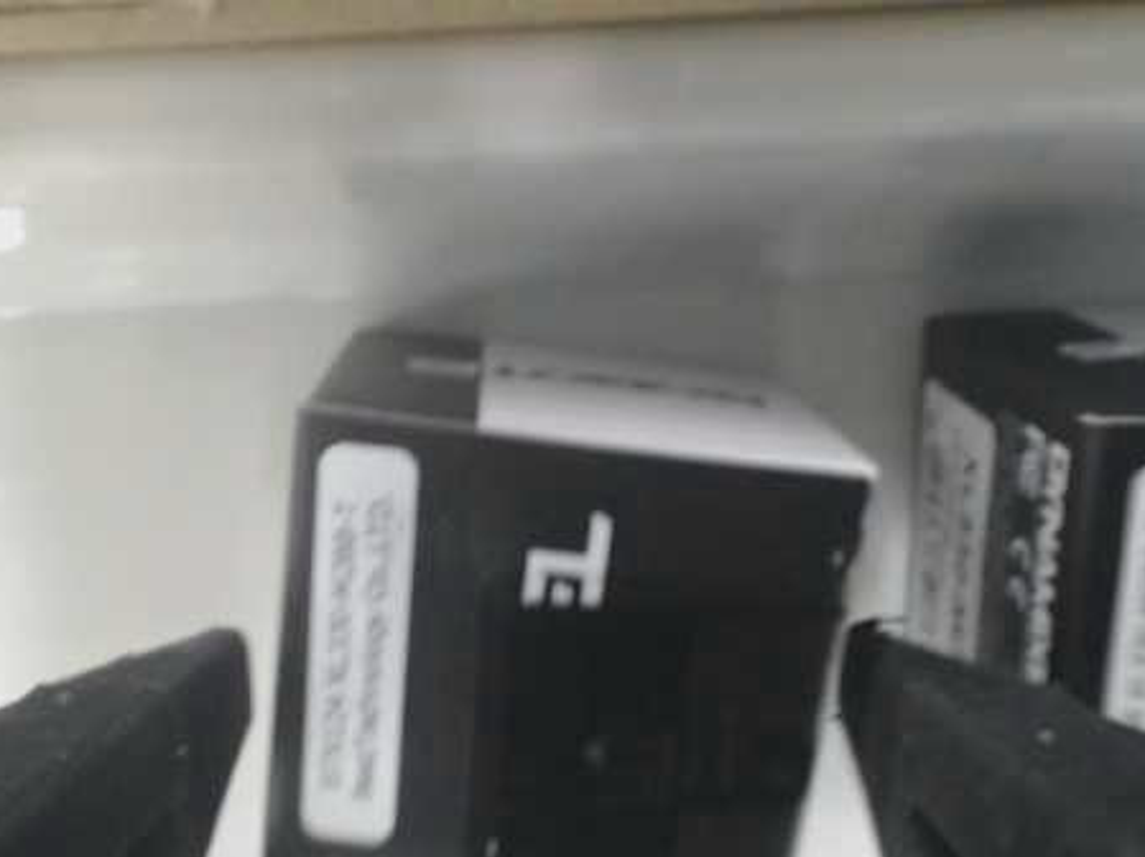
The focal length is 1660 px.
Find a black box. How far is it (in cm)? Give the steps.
Location: (557, 702)
Edges: (279, 664), (815, 754)
Span in the image = sqrt((815 - 279)^2 + (754 - 664)^2) = 544 px
True span ≈ 4.6 cm
Depth = focal length * true span / span in the image = 1660 * 4.6 / 544 = 14.0 cm
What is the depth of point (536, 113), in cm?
13.8
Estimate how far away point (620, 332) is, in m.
0.18
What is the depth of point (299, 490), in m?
0.13
